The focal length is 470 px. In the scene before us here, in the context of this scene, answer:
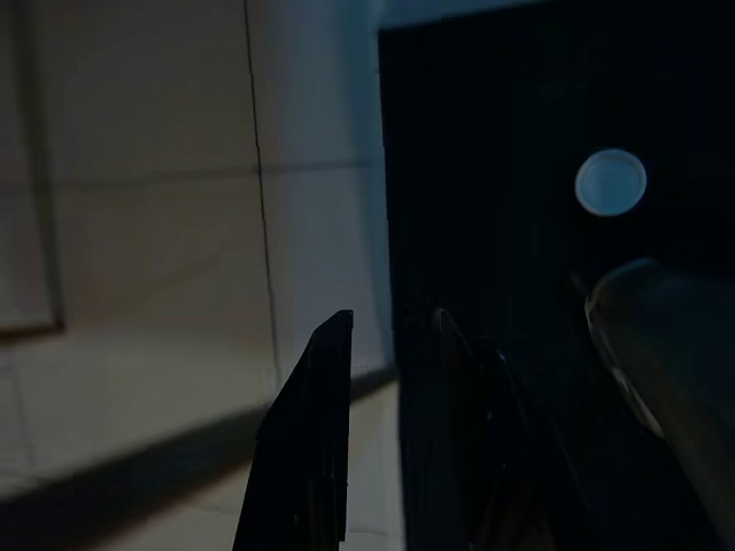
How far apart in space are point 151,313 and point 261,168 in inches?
12.77

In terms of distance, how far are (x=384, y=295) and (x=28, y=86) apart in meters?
0.756

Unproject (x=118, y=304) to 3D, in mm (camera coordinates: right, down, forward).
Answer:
(-439, 60, 815)

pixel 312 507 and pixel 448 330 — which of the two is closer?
pixel 312 507

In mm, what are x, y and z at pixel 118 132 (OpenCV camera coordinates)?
(-433, -238, 804)

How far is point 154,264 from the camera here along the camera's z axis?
31.43 inches

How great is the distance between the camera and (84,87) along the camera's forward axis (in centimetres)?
82.1

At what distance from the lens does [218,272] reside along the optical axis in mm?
767

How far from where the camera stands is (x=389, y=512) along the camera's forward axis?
2.165 feet

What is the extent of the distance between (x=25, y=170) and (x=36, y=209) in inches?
3.11

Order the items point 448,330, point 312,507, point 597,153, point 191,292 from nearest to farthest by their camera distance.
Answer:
point 312,507
point 448,330
point 597,153
point 191,292

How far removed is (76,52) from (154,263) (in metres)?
0.399

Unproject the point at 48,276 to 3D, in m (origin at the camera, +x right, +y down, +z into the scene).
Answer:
(-0.584, 0.011, 0.846)

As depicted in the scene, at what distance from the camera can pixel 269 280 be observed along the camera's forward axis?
73.1cm

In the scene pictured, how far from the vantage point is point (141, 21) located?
785mm

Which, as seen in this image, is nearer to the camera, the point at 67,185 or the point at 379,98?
the point at 379,98

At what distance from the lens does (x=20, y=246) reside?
33.96 inches

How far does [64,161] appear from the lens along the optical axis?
83.5cm

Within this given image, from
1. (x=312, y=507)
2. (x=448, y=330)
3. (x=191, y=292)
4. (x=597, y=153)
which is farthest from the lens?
(x=191, y=292)

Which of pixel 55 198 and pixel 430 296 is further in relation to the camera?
pixel 55 198

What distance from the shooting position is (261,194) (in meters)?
0.717

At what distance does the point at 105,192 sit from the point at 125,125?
0.121m

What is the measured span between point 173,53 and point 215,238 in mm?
314
